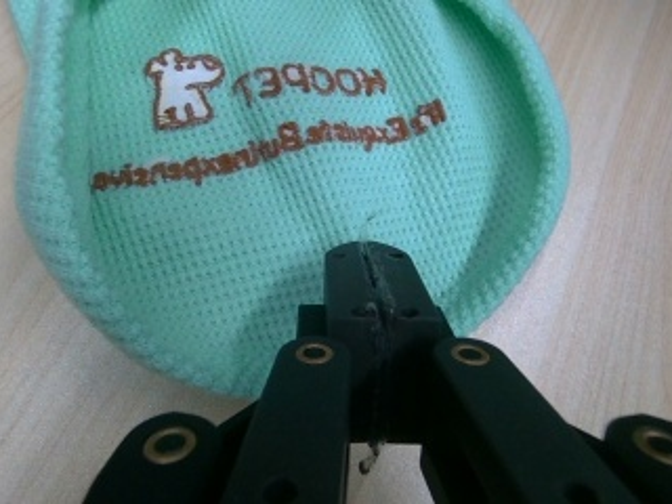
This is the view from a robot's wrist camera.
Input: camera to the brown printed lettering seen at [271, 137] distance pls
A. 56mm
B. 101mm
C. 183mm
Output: B. 101mm
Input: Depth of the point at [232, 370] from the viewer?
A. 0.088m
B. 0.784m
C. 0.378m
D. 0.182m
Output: A. 0.088m
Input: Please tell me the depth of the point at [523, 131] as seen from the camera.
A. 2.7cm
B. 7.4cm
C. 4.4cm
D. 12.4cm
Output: D. 12.4cm
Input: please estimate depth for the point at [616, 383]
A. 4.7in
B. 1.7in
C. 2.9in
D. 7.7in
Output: A. 4.7in
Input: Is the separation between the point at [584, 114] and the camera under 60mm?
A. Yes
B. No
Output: B. No
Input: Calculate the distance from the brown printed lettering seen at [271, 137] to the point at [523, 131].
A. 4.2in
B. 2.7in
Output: B. 2.7in
